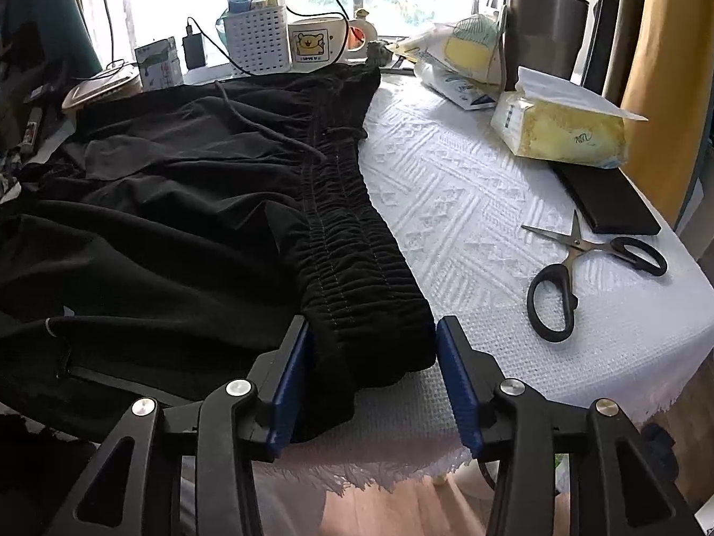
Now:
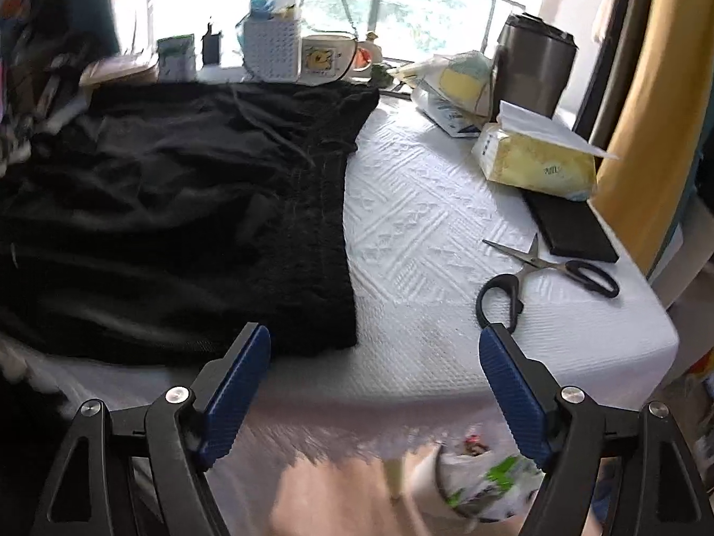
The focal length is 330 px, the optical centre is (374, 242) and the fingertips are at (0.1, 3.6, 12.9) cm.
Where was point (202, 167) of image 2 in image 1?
[200, 179]
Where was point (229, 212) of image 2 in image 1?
[243, 226]
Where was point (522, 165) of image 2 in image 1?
[550, 136]
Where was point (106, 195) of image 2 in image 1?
[104, 225]
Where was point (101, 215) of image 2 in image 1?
[102, 249]
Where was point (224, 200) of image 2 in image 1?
[233, 213]
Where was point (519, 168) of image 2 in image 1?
[548, 139]
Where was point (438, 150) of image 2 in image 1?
[454, 127]
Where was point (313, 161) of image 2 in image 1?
[323, 153]
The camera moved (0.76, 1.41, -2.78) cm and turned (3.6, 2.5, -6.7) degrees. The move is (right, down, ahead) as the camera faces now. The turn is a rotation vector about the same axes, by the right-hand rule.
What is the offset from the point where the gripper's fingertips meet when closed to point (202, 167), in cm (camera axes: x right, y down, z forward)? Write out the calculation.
Match in image 1: (200, 179)
Lens distortion: too large to triangulate
Estimated depth ≈ 24.2 cm
Right of the camera ≈ -14.4 cm
Down from the camera ≈ -6.3 cm
Offset = (right, down, depth) - fingertips = (-14.4, -6.3, 24.2) - (0.1, 3.6, 12.9) = (-14.5, -9.9, 11.3) cm
Between the fingers? no
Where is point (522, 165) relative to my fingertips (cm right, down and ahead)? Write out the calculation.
Match in image 1: (550, 136)
Lens distortion: too large to triangulate
Estimated depth ≈ 25.4 cm
Right of the camera ≈ 12.5 cm
Down from the camera ≈ -6.5 cm
Offset = (right, down, depth) - fingertips = (12.5, -6.5, 25.4) - (0.1, 3.6, 12.9) = (12.4, -10.1, 12.5) cm
Between the fingers? no
